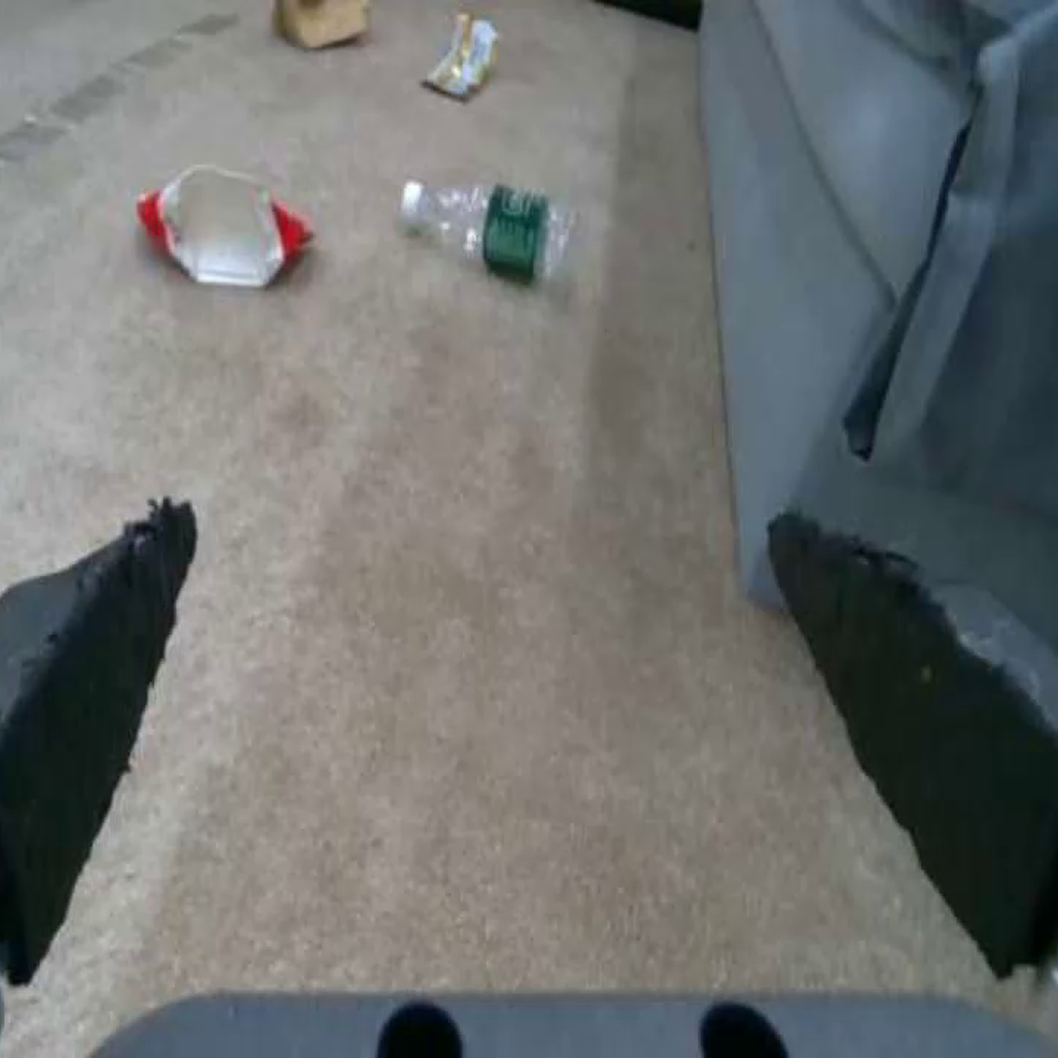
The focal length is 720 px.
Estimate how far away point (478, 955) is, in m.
0.322
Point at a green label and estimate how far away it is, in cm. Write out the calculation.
Pixel: (513, 232)
Endpoints: (485, 228), (539, 239)
Span in pixels = sqrt((539 - 485)**2 + (239 - 228)**2) = 55 px
Actual span ~ 5.4 cm
Distance = focal length * actual span / span in pixels = 720 * 5.4 / 55 = 70.7 cm
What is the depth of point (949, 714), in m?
0.087
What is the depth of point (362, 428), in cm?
54.5
